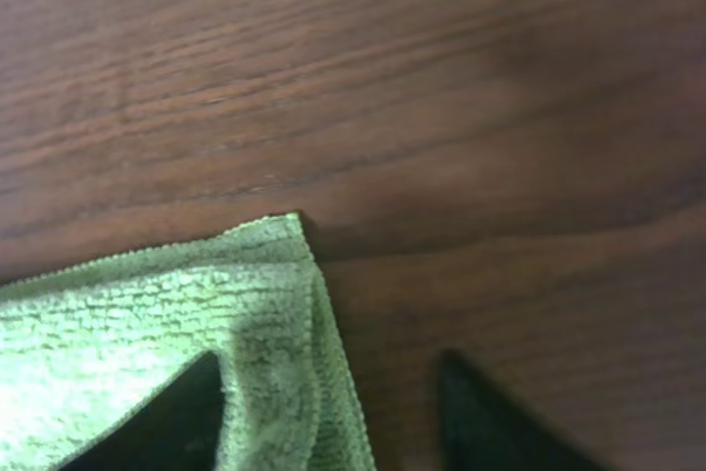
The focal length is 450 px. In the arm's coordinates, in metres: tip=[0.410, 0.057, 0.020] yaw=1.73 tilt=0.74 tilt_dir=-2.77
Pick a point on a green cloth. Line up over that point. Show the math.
Green cloth: at (29, 361)
Going straight down, the gripper lands at: (338, 380)
Error right in the picture ≈ -0.085 m
Error up in the picture ≈ 0.003 m
Picture right, in the arm's axes = (cos(yaw), sin(yaw)) = (cos(1.73), sin(1.73)) = (-0.159, 0.987)
Picture up, in the arm's axes = (-sin(yaw), cos(yaw)) = (-0.987, -0.159)
Move = error right * picture right + error up * picture up = -0.085 * (-0.159, 0.987) + 0.003 * (-0.987, -0.159) = (0.011, -0.084) m
Target = tip + move = (0.410, 0.057) + (0.011, -0.084) = (0.421, -0.027) m
Length of the move = sqrt(0.011^2 + (-0.084)^2) = 0.085 m
Lined up to begin with (within 0.02 m)? 0.085 >= 0.02, so no
